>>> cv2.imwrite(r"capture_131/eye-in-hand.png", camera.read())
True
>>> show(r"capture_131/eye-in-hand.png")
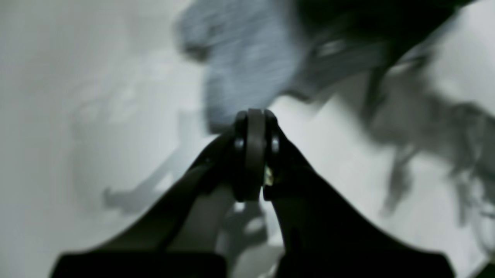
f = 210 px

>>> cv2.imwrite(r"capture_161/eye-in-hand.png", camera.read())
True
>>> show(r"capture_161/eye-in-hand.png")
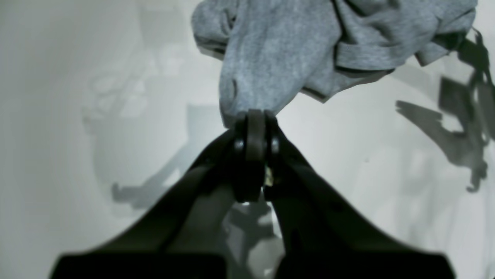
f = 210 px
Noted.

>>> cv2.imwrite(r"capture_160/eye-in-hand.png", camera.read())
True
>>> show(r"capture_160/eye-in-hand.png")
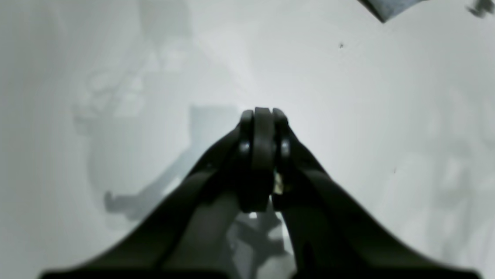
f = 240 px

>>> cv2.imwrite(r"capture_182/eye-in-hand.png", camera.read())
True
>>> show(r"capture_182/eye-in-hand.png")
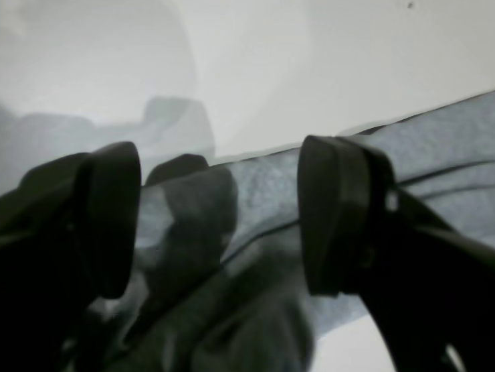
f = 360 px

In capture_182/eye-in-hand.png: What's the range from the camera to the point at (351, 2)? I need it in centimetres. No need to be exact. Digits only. 22
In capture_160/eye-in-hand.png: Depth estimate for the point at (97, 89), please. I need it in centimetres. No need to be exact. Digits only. 20
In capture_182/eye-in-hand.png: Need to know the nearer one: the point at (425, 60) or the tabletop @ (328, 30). tabletop @ (328, 30)
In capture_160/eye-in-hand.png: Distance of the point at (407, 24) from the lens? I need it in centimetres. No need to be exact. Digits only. 22
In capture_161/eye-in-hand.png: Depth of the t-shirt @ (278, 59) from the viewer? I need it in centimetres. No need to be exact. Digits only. 19
